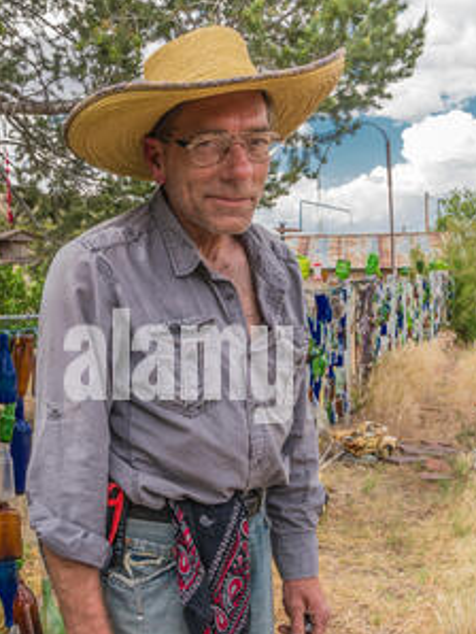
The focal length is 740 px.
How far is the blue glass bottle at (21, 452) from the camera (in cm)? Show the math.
Edges: (23, 400), (15, 493)
Physical size ≈ 33.1 cm
Apparent size = √((23 - 15)² + (493 - 400)²) = 93 px
Depth = focal length × physical size / apparent size = 740 × 33.1 / 93 = 263.4 cm
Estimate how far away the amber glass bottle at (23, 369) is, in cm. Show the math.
Edges: (23, 334), (23, 398)
Physical size ≈ 22.4 cm
Apparent size = 398 - 334 = 64 px
Depth = focal length × physical size / apparent size = 740 × 22.4 / 64 = 259.0 cm
